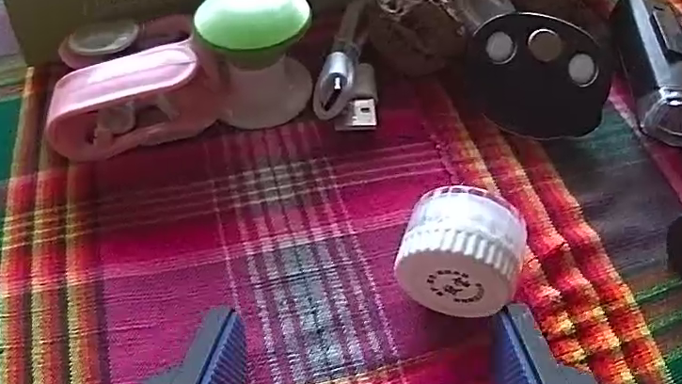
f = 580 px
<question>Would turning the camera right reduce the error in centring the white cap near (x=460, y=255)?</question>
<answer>yes</answer>
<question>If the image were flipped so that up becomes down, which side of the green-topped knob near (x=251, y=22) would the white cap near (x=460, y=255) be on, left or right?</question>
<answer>right</answer>
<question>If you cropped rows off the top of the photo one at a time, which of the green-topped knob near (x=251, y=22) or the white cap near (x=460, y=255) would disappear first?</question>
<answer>the green-topped knob</answer>
